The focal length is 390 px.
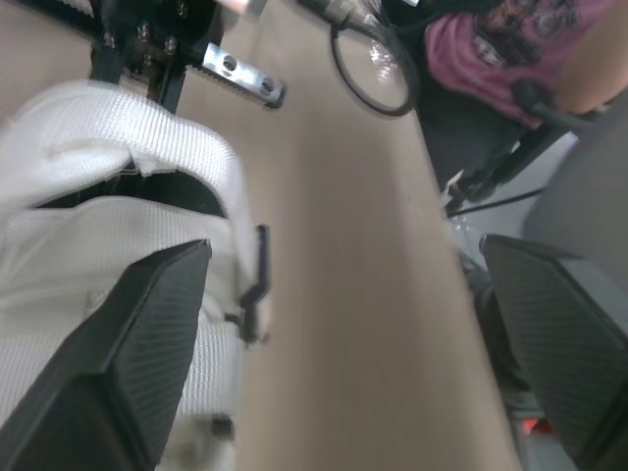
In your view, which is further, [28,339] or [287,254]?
[287,254]

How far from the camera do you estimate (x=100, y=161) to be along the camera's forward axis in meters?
0.10

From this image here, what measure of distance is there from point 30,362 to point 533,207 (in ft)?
0.99

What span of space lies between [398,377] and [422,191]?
0.464 ft

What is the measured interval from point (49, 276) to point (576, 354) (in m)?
0.13

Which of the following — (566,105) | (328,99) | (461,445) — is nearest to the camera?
(461,445)

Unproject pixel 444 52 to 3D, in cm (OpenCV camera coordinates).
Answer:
(28.5, -40.9, 86.1)

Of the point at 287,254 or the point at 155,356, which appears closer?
the point at 155,356

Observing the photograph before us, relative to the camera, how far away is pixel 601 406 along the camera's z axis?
0.06m

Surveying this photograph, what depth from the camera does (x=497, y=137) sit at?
2.829 ft

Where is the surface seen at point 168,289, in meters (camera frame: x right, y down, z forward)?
(-0.028, 0.011, 0.074)

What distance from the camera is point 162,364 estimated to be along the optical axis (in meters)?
0.07

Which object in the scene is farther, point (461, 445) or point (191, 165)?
point (461, 445)

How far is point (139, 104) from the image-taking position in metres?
0.11

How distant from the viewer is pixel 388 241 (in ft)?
0.81

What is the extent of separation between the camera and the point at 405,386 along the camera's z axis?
0.646 feet

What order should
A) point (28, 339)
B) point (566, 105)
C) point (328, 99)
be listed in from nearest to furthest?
1. point (28, 339)
2. point (328, 99)
3. point (566, 105)

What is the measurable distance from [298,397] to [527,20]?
0.90 meters

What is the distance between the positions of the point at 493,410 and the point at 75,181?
222 millimetres

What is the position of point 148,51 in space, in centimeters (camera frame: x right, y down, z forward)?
(-6.8, -7.4, 15.4)

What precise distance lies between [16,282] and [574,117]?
2.959 feet

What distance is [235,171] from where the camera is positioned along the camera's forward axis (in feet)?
0.40

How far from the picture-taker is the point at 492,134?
858mm
